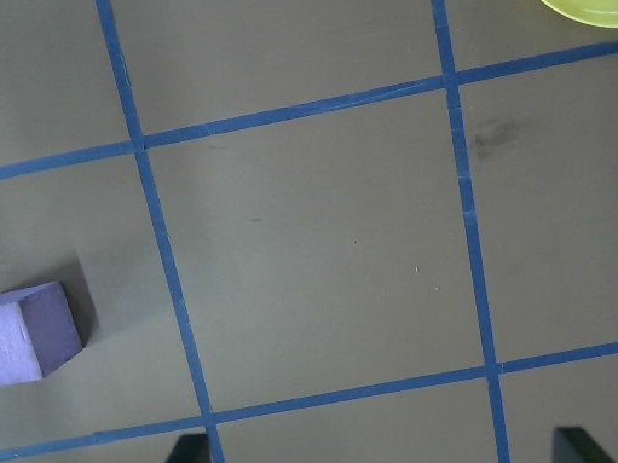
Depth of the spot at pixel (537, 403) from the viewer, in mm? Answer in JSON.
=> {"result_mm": 467}
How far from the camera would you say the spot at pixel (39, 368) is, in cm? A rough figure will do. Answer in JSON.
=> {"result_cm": 42}
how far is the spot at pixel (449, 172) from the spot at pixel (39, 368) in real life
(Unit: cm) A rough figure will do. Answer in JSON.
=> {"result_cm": 34}
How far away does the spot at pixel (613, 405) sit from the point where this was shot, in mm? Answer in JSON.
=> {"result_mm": 463}
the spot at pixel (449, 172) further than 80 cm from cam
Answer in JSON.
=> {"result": false}
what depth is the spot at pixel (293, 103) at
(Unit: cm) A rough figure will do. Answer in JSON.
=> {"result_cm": 43}
